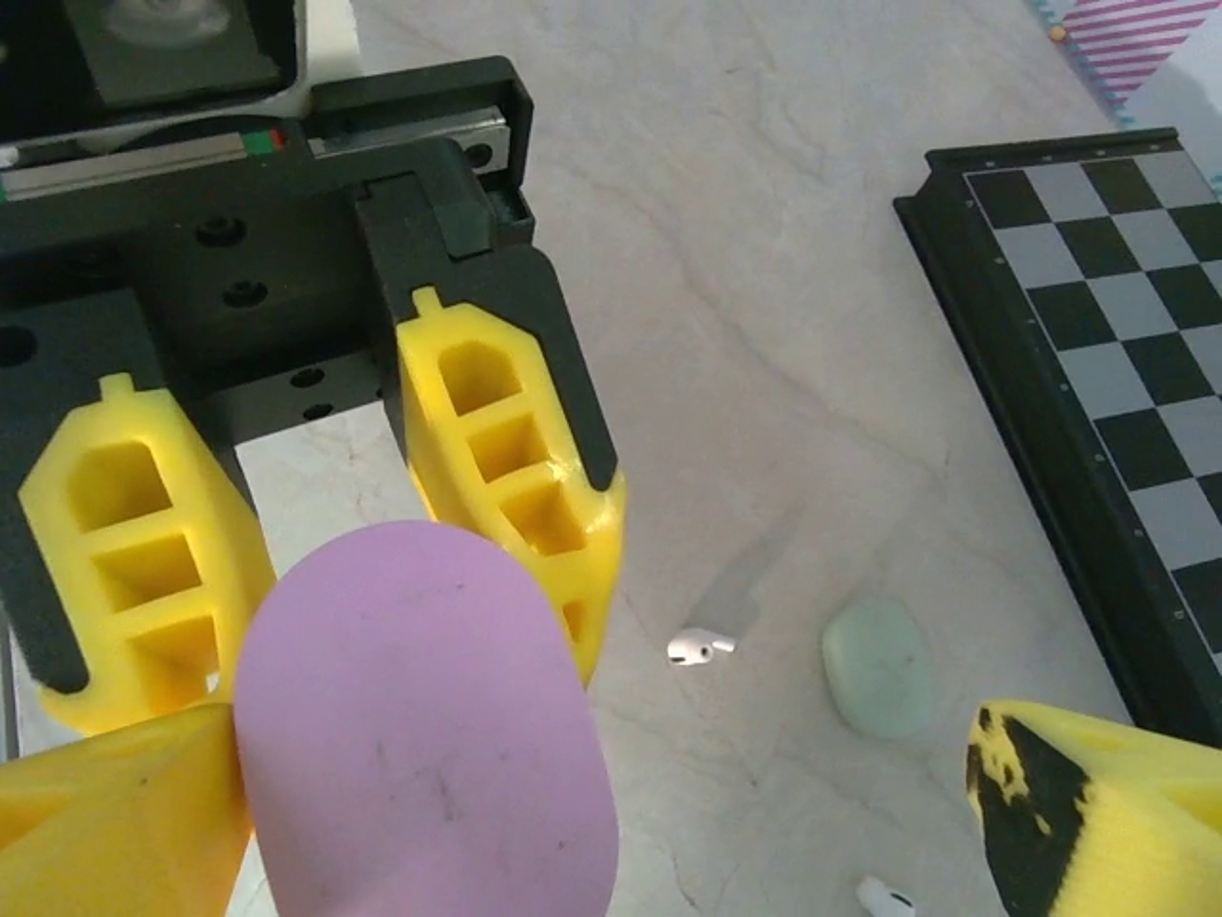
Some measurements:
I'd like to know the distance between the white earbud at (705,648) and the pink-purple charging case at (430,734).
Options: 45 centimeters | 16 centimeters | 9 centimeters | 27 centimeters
27 centimeters

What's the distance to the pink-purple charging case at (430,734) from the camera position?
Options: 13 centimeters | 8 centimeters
8 centimeters

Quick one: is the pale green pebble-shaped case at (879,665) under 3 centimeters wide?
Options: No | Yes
No

